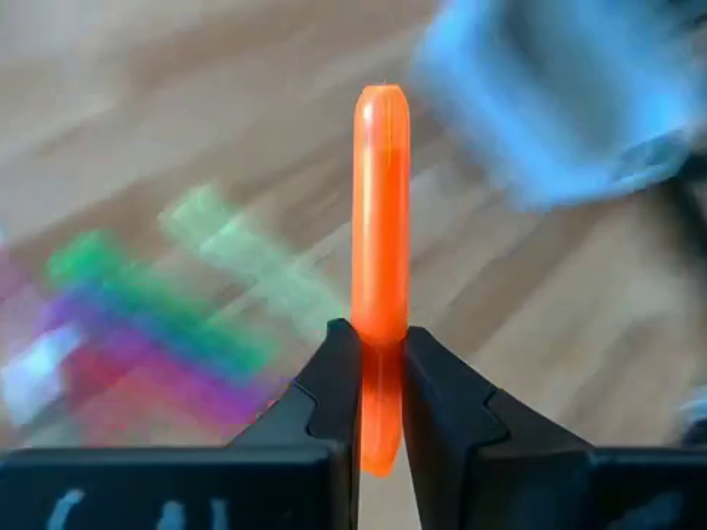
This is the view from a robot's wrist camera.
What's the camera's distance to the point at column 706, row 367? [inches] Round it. approx. 18 inches
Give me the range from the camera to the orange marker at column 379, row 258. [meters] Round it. approx. 0.10 meters
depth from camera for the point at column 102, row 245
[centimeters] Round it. approx. 26 centimeters
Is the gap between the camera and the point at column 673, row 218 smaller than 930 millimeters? yes
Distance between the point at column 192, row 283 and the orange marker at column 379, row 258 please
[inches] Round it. approx. 8 inches
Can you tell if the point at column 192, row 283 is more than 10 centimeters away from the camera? yes
